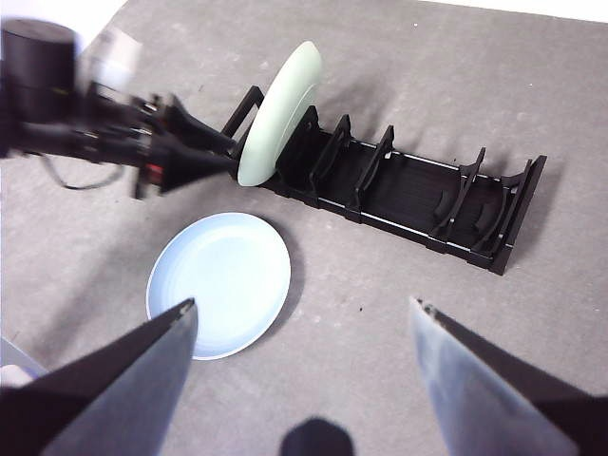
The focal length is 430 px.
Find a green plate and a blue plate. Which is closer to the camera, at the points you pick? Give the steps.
Green plate: pixel (280, 108), depth: about 46.2 cm
Blue plate: pixel (220, 279), depth: about 58.2 cm
Comparison: 46.2 < 58.2
Closer to the camera: green plate
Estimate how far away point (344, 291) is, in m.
0.535
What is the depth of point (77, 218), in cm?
69.2
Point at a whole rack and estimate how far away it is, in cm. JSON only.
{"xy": [408, 203], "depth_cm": 56.0}
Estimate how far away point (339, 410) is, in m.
0.475
